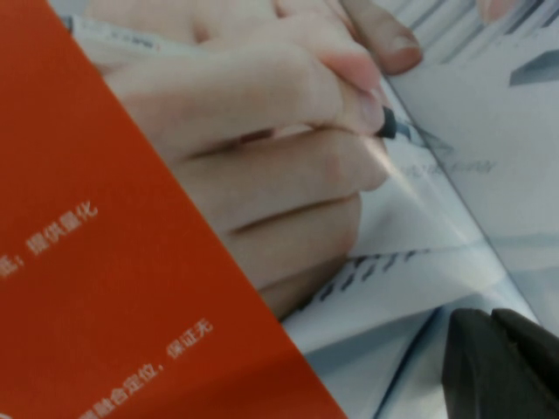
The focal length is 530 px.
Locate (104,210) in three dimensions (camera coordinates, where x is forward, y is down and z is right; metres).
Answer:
(0.081, -0.001, -0.027)

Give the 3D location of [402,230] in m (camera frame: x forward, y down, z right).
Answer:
(0.110, 0.003, 0.026)

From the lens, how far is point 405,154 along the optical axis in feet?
0.364

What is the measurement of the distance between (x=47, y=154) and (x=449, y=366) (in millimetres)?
86

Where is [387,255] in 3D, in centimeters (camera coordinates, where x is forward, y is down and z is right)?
(10.9, 0.8, 2.3)

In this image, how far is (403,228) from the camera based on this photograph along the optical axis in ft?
0.362

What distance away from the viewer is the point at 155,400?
87mm

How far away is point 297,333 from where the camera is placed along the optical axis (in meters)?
0.104

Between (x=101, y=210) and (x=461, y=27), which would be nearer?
(x=101, y=210)

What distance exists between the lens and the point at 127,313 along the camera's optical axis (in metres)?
0.084

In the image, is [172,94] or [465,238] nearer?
[172,94]

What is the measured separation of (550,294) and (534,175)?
27mm

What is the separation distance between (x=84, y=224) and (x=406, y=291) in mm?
66

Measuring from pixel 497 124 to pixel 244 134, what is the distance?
0.182 feet

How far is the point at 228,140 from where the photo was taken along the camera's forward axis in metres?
0.094

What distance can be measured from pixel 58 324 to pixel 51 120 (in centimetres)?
3.1

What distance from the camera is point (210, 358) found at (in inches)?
3.53

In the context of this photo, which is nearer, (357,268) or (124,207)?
(124,207)

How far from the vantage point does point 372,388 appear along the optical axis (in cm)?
11.0

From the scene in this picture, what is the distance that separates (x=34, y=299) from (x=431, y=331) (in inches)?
3.07

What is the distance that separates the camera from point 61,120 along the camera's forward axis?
7.9 cm
